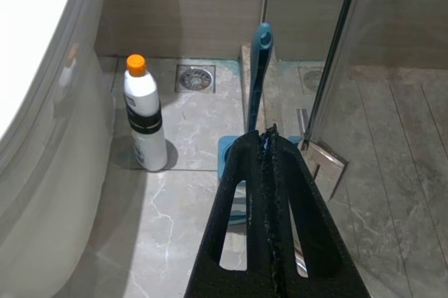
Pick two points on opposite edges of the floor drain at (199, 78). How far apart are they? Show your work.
True size: about 9.2 cm
Endpoints: (177, 78), (213, 78)
Size in the image = 213 - 177 = 36 px
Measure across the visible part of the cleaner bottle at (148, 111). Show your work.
True size: about 6.2 cm
Endpoints: (127, 115), (160, 110)
Size in the image = sqrt((160 - 127)^2 + (115 - 110)^2) = 33 px
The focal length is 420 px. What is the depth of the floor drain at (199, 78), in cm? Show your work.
Depth = focal length * true size / size in the image = 420 * 9.2 / 36 = 107.3 cm
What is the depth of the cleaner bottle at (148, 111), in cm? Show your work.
Depth = focal length * true size / size in the image = 420 * 6.2 / 33 = 78.9 cm
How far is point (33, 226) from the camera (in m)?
0.581
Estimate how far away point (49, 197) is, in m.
0.605
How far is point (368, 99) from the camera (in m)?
0.437
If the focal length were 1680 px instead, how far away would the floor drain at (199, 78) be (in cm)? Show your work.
Depth = focal length * true size / size in the image = 1680 * 9.2 / 36 = 429.3 cm
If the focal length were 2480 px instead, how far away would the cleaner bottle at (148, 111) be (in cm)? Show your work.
Depth = focal length * true size / size in the image = 2480 * 6.2 / 33 = 465.9 cm
